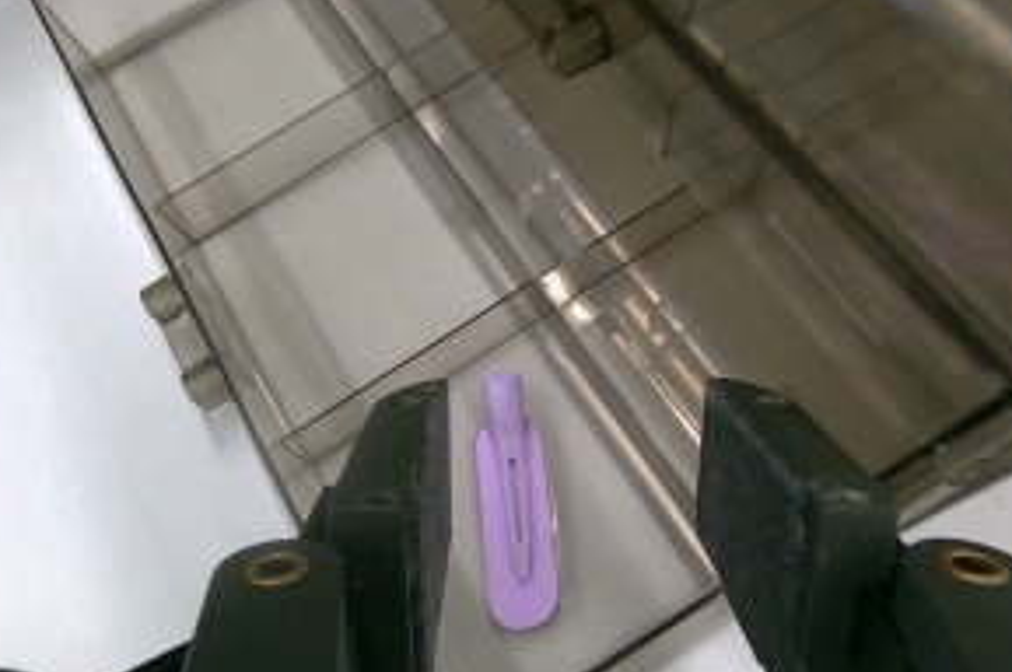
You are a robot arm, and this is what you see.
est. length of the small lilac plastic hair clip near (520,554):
2 inches.
